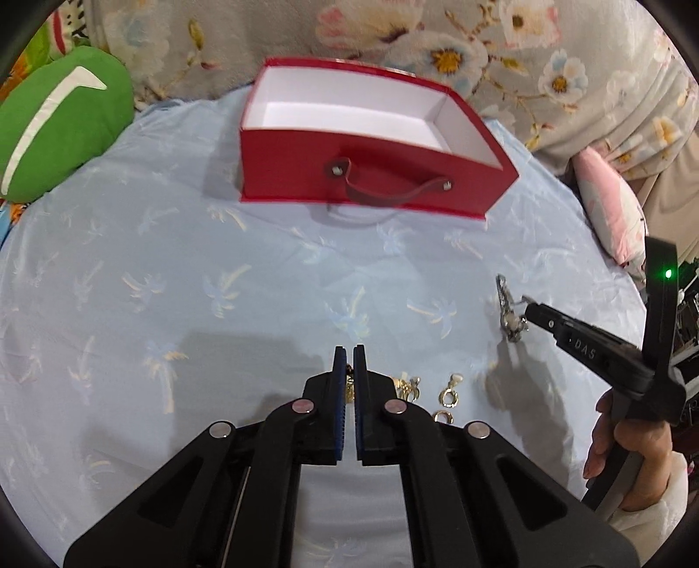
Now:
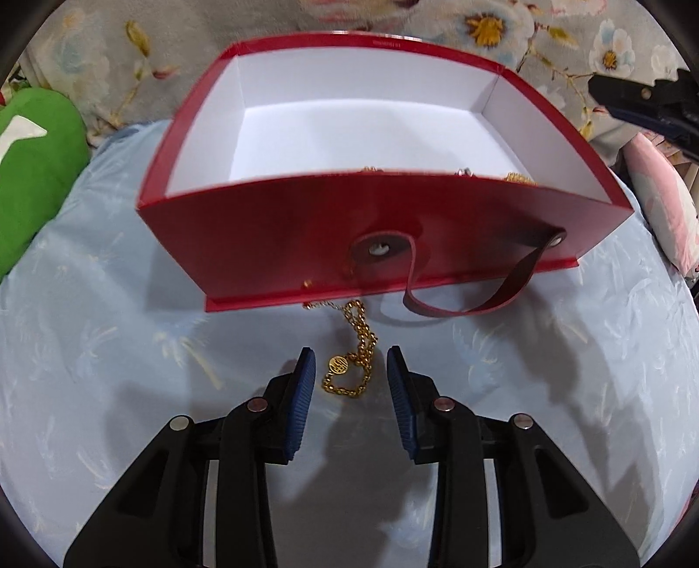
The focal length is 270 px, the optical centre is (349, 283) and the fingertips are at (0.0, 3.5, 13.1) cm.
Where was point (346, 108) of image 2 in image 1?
[335, 110]
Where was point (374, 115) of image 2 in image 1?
[354, 116]
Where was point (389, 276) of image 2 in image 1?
[342, 190]
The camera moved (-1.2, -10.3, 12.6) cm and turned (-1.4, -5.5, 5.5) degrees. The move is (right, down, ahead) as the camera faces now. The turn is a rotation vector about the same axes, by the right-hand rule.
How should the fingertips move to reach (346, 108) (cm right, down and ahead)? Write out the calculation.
In image 1: (335, 110)
Lens distortion: too large to triangulate
Estimated depth ≈ 25.6 cm
Right of the camera ≈ -0.4 cm
Down from the camera ≈ -19.6 cm
Offset = (right, down, depth) - fingertips = (-0.4, -19.6, 25.6) - (0.0, 3.5, 13.1) = (-0.4, -23.1, 12.5) cm
Is that point where the fingertips would close? no
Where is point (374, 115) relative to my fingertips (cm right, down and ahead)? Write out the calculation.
In image 1: (354, 116)
Lens distortion: too large to triangulate
Estimated depth ≈ 25.4 cm
Right of the camera ≈ 2.7 cm
Down from the camera ≈ -18.6 cm
Offset = (right, down, depth) - fingertips = (2.7, -18.6, 25.4) - (0.0, 3.5, 13.1) = (2.7, -22.1, 12.3) cm
Is that point where the fingertips would close? no
